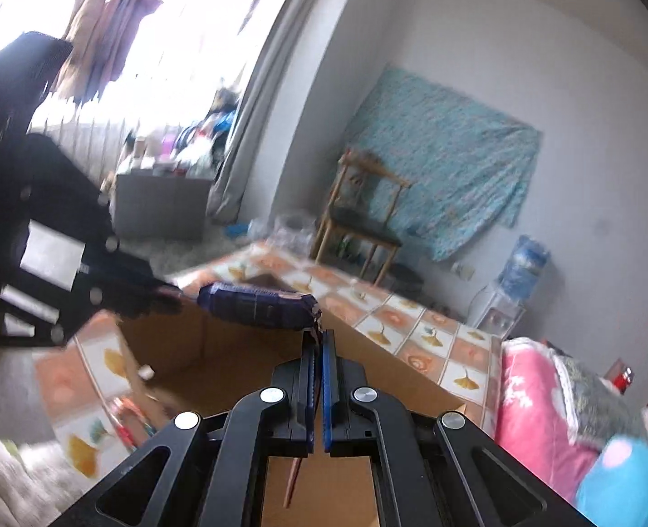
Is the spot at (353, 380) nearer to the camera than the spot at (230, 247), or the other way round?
the spot at (353, 380)

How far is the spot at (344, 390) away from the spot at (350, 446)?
about 0.02 m

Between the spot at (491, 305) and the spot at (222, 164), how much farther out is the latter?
about 0.28 m

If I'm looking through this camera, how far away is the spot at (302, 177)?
about 1.90 m

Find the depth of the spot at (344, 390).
about 0.08 m

